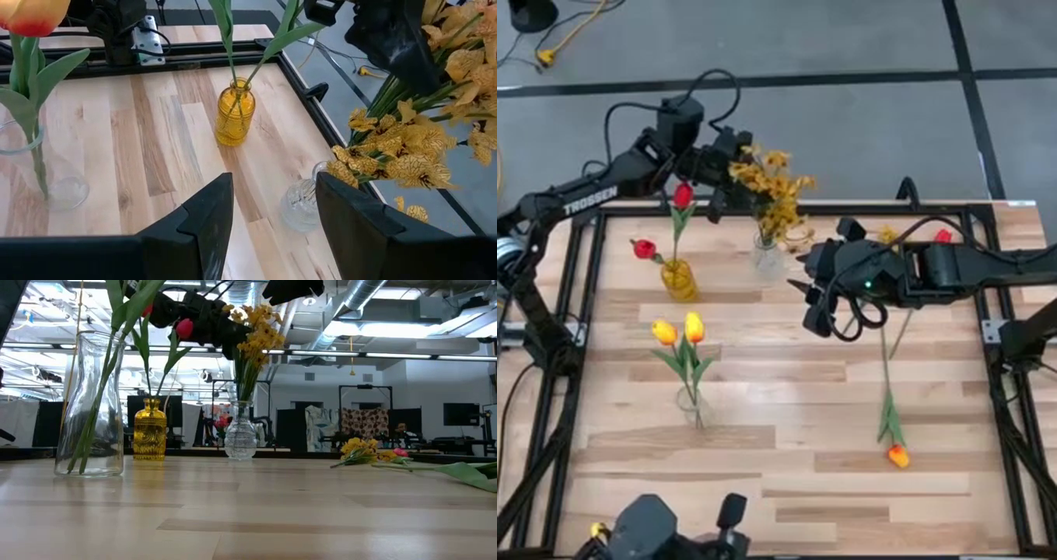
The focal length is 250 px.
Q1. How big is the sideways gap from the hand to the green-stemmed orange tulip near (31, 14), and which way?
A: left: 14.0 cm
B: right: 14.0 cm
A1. A

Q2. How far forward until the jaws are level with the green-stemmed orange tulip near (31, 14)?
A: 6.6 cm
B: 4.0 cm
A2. A

